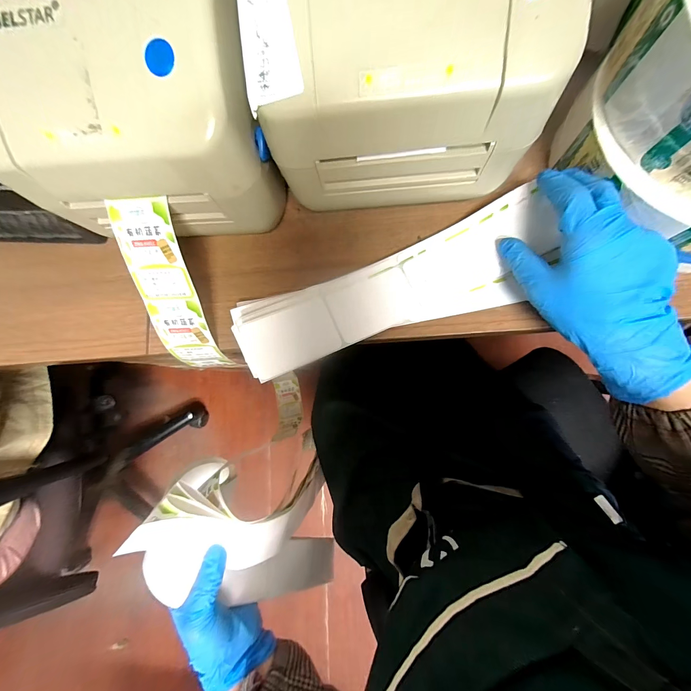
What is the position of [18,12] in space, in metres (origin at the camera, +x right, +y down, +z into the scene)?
(-0.195, -0.198, 0.177)

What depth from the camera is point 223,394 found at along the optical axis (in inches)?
43.09

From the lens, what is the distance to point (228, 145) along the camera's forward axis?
0.20 m

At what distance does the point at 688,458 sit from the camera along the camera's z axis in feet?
0.68

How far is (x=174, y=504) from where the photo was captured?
24.7 cm

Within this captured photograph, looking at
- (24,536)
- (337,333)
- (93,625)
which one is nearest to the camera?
(337,333)

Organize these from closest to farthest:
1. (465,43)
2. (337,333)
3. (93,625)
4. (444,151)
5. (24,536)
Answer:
(465,43)
(444,151)
(337,333)
(24,536)
(93,625)

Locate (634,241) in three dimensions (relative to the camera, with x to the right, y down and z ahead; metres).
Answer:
(0.195, -0.070, 0.200)

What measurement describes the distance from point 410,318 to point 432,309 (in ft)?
0.07

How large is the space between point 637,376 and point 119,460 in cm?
122.7

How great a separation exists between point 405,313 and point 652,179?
0.20 meters

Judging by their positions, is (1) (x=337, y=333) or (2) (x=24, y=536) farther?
(2) (x=24, y=536)

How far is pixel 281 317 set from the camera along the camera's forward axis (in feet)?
0.88

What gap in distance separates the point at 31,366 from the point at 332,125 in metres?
0.76

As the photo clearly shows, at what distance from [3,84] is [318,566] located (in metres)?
0.54

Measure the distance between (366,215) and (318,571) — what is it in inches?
18.04

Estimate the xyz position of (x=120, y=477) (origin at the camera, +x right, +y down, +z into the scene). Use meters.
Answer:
(-0.776, 0.454, 1.021)

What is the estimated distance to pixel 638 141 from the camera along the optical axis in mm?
213

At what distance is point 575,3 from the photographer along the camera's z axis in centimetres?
15.6

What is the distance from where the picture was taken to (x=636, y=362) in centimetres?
20.5

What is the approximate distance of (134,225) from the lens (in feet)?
0.79

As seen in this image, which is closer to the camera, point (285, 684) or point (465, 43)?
point (465, 43)
